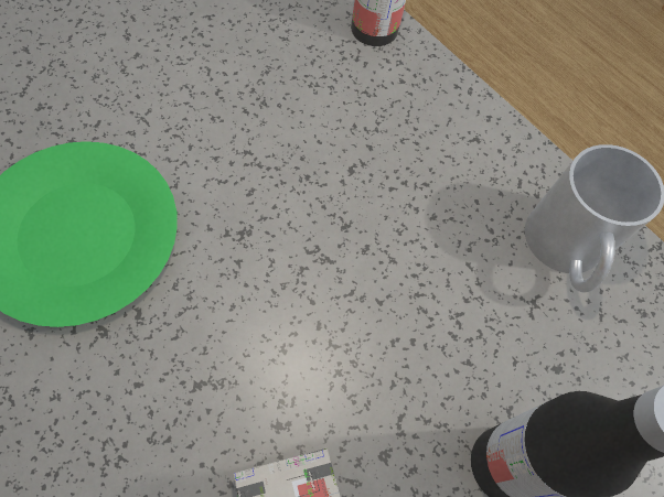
Tell me the distance from the viewpoint to the mug at (584, 230). Use centimetres. Answer: 50.4 cm
Tell me the distance from the viewpoint to point (170, 225). Use centimetres. Answer: 53.9 cm
Tell me the distance from the viewpoint to point (21, 220). Use centimetres. Answer: 53.8 cm
Tell me the distance from the viewpoint to the plate at (71, 234). Use centimetres. Answer: 53.7 cm
Tell me the distance from the viewpoint to point (19, 282). Use centimetres. Answer: 50.8 cm
Tell me the distance from the viewpoint to point (27, 161). Use centimetres. Answer: 55.3 cm
Report the depth value at point (102, 172). Use centimetres. Answer: 56.1 cm
